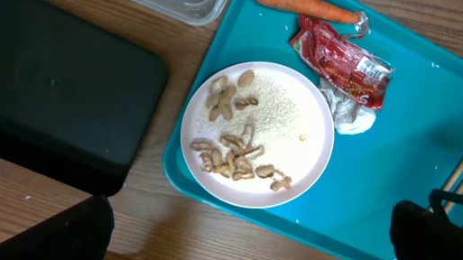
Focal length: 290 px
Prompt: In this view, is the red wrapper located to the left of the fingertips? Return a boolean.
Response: False

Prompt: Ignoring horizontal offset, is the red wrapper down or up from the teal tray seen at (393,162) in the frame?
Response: up

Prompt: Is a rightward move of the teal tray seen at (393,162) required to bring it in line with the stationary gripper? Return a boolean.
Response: False

